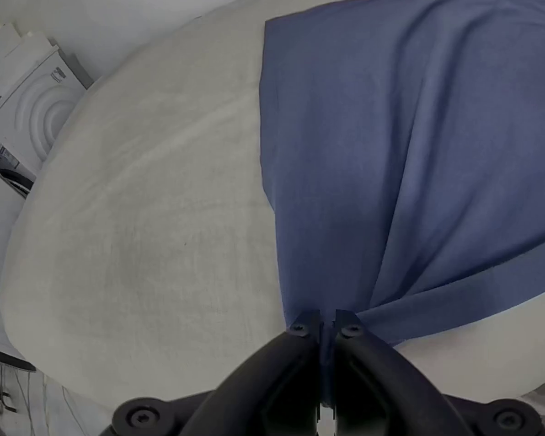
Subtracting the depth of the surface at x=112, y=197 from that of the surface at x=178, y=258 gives -3.5 inches.
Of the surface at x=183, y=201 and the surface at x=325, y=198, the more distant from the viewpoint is the surface at x=183, y=201.
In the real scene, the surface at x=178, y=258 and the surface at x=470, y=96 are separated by 10.4 inches, point to point.
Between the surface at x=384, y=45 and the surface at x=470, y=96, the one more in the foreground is the surface at x=470, y=96.
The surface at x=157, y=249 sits 8.1 inches from the camera.
